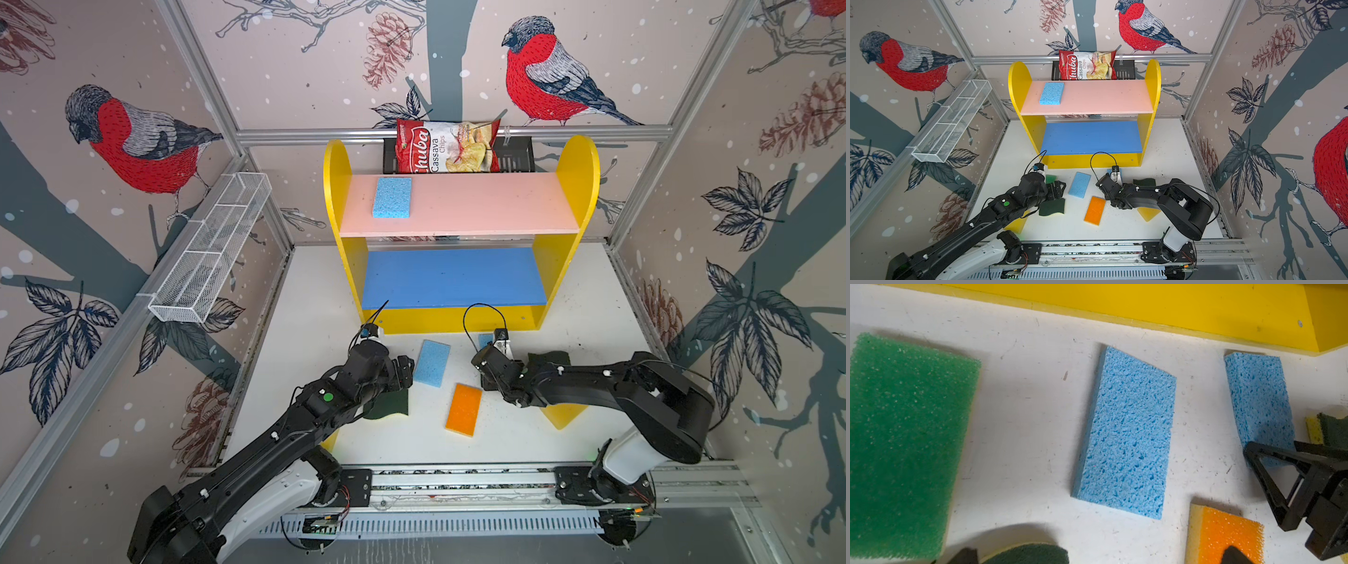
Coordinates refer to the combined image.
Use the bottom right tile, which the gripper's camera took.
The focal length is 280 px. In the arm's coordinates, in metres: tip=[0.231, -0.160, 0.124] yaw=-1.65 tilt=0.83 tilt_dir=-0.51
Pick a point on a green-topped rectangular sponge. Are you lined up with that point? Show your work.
Green-topped rectangular sponge: pixel (886, 450)
Spot straight below the gripper: (1025, 520)
Offset right in the image ≈ -0.083 m
Offset up in the image ≈ 0.041 m
Image right, in the arm's axes = (cos(yaw), sin(yaw)) = (cos(-1.65), sin(-1.65)) = (-0.079, -0.997)
Image up, in the arm's axes = (-sin(yaw), cos(yaw)) = (0.997, -0.079)
Move = offset right · image right + offset up · image up = -0.083 · (-0.079, -0.997) + 0.041 · (0.997, -0.079) = (0.047, 0.080) m
Target = tip + move = (0.231, -0.160) + (0.047, 0.080) = (0.278, -0.080) m
Length of the move = √(0.047² + 0.080²) = 0.093 m
Lined up (within 0.02 m)? 0.093 ≥ 0.02, so no
